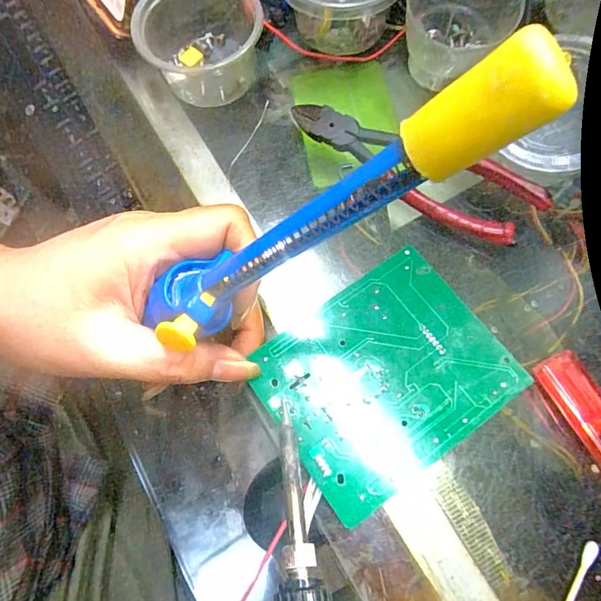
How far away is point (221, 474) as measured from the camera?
331 millimetres

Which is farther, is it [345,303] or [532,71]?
[345,303]

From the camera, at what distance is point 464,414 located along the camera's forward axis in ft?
0.663

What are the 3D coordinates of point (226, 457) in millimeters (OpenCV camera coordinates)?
(-58, 123, 333)

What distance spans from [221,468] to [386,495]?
17.6 cm

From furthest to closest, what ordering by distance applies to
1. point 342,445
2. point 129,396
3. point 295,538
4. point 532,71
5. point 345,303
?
point 129,396, point 345,303, point 342,445, point 295,538, point 532,71

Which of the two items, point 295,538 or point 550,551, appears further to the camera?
point 550,551

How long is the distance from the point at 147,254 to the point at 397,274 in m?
0.125

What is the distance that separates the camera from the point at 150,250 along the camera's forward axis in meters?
0.182

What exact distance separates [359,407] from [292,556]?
7.0cm

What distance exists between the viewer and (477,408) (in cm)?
20.3

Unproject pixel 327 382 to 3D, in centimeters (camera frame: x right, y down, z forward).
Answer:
(1.3, 4.0, 20.8)

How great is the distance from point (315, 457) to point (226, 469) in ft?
0.523

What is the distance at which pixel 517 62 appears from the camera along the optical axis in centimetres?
8.5

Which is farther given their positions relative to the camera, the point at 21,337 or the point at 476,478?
the point at 476,478

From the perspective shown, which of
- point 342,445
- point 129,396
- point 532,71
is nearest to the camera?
point 532,71

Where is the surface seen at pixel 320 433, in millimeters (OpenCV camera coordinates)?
(9, 62, 201)

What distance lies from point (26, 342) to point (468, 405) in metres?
0.200

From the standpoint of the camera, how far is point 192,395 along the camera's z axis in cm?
34.8

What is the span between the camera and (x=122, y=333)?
0.607 ft

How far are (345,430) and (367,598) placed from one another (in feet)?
0.259

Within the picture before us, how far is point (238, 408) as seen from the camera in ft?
1.122

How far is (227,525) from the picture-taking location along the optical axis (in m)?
0.322
